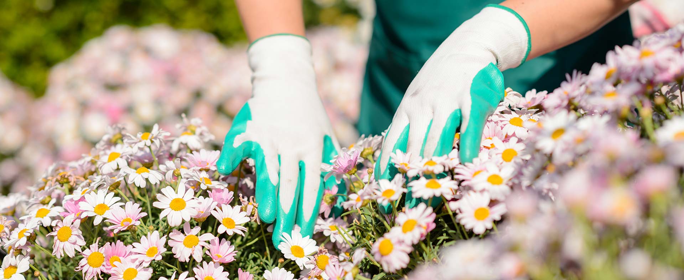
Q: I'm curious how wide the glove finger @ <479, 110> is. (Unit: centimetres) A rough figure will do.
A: The glove finger @ <479, 110>: about 3 cm.
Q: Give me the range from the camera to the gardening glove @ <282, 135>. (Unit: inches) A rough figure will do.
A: Around 27 in.
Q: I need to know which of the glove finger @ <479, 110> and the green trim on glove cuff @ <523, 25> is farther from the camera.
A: The green trim on glove cuff, I'd say.
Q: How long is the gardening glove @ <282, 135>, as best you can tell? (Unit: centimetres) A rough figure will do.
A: It's 25 cm long.
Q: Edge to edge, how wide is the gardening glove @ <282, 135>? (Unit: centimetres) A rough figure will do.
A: Probably around 13 cm.
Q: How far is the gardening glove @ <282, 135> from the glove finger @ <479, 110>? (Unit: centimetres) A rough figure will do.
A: 24 cm or so.
